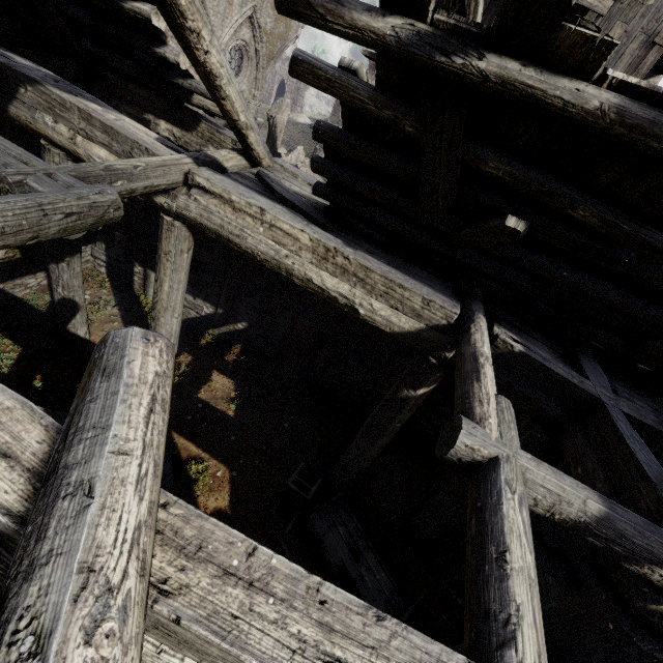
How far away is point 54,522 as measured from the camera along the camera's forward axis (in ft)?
3.80

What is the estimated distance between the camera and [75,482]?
126 centimetres

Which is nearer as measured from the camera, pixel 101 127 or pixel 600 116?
pixel 600 116

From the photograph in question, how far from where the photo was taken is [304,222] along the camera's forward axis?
4793 mm

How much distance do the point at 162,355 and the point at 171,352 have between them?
0.33 ft

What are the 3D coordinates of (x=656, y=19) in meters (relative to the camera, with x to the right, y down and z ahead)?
(6.20, -5.96, 6.33)

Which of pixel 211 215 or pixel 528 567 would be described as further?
pixel 211 215

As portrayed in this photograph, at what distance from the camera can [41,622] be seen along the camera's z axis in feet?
3.15

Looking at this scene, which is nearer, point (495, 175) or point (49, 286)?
point (495, 175)

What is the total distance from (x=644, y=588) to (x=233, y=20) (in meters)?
20.9

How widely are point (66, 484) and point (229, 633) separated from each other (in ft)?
2.91

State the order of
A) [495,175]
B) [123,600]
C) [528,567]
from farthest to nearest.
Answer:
1. [495,175]
2. [528,567]
3. [123,600]

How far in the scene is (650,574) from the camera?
105 inches

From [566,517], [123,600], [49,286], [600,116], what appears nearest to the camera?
[123,600]

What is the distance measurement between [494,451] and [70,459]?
2815mm

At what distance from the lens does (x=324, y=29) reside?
258 centimetres

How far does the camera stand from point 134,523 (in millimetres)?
1224

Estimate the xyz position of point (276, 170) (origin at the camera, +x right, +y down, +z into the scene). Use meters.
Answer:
(-1.11, -3.21, 6.61)

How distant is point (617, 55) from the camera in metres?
6.66

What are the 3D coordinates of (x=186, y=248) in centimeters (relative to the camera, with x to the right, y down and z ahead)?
(-245, -141, 561)

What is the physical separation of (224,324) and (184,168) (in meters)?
5.48

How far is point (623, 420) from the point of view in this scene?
420cm

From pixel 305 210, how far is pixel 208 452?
542 cm
